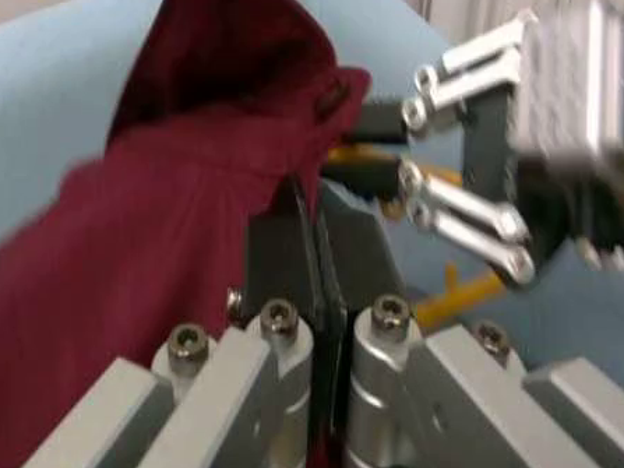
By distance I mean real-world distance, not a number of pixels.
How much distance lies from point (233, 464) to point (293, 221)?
2.32 inches

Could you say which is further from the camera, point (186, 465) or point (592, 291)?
point (592, 291)

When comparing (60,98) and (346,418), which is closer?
(346,418)

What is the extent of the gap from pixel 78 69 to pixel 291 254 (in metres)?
0.45

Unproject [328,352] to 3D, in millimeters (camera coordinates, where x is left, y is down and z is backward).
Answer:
(-3, 19, -100)

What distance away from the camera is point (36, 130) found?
0.44m

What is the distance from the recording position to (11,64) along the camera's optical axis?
42.7cm

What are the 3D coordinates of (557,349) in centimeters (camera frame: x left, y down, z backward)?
(-25.0, 8.8, -49.9)

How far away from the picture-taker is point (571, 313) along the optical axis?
1.559ft

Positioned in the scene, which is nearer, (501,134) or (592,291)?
(501,134)

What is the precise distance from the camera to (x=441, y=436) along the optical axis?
0.08m

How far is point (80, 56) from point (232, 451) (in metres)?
0.49

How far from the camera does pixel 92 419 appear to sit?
0.223 ft

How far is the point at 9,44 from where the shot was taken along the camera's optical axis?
43.2 cm

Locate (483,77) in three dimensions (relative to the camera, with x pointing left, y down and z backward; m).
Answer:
(-0.075, -0.052, -0.208)

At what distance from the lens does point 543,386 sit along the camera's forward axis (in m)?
0.08

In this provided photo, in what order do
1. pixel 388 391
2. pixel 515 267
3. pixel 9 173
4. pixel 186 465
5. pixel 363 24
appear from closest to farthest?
pixel 186 465 → pixel 388 391 → pixel 515 267 → pixel 9 173 → pixel 363 24

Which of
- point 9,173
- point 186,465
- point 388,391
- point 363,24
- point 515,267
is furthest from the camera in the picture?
point 363,24

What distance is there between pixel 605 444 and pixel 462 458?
0.066 feet

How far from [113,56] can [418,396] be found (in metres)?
0.49

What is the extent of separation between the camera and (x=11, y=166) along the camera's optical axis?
433mm

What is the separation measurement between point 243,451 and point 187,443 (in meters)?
0.01

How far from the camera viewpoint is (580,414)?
0.08m
